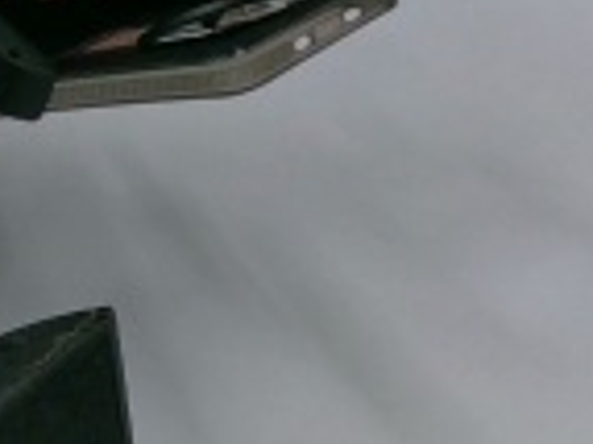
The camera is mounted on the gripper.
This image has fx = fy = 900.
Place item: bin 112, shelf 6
<question>How far does point (454, 159) lie from the point of view of this shot, in metres?</question>
<answer>It's 0.421 m away.</answer>
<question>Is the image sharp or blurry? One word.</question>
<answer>Blurry</answer>
<question>please estimate depth for point (230, 358)
[metres]</question>
<answer>It's roughly 0.334 m from the lens.</answer>
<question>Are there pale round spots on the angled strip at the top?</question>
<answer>Yes, there are two.</answer>
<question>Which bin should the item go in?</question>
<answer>The item should go in bin 112.</answer>
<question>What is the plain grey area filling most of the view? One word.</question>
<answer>Surface</answer>
<question>How far does the spot at (213, 39) lie from the point of view of this shot, in metres?</question>
<answer>Around 0.248 m.</answer>
<question>Which of point (188, 126) and point (495, 346) is at the greater distance from the camera?</question>
<answer>Point (188, 126) is deeper.</answer>
